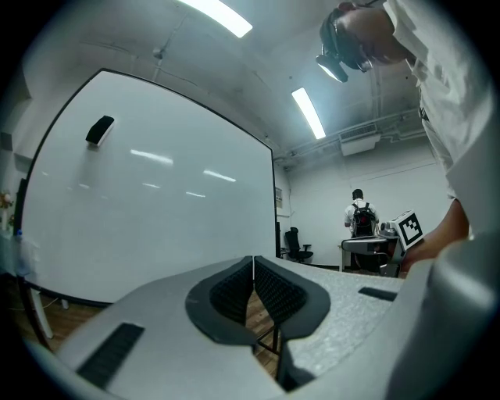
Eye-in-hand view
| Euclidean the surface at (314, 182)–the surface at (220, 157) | 351.0 centimetres |
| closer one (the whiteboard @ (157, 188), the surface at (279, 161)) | the whiteboard @ (157, 188) |
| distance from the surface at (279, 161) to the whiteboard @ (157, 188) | 360.2 centimetres |
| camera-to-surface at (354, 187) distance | 254.7 centimetres |
